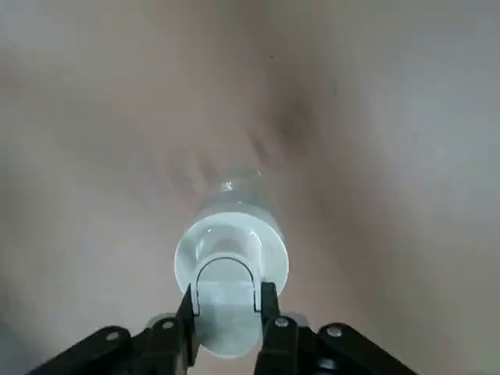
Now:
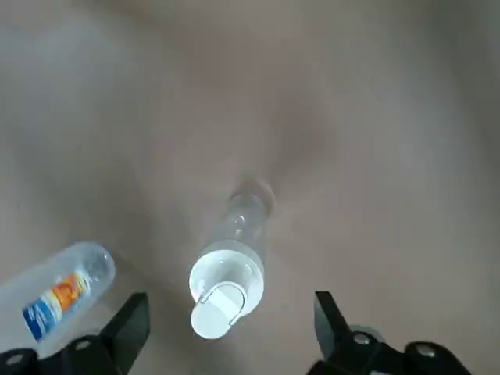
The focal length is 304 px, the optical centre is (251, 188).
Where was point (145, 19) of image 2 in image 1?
out of view
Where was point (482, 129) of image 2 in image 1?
[316, 193]
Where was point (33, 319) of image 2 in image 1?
out of view
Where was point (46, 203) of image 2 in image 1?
out of view
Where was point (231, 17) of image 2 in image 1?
[81, 88]
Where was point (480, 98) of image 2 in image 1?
[312, 165]
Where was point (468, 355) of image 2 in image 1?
out of view
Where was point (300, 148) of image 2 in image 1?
[153, 206]
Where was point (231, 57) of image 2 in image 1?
[84, 124]
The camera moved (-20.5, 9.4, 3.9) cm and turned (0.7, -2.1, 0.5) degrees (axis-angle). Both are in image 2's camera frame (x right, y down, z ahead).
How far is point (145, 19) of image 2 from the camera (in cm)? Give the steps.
Same point in image 1: out of view, so can't triangulate
Estimated depth ≈ 41.4 cm
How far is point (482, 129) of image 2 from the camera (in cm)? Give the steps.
Same point in image 1: (316, 193)
Lens distortion: small
Corrected for the turn = (316, 193) rotated by (-0.7, 2.1, -0.5) degrees = (328, 196)
Shift in x = 328 - 482 = -154 px
Pixels from centre = 328 - 251 = 77 px
Depth = (focal length * move right - pixels from centre * move ahead) / shift = (304 * (-20.5) - 77 * 3.9) / (-154) = (-6232 - 300.3) / (-154) = -6532.3 / (-154) = 42.4 cm
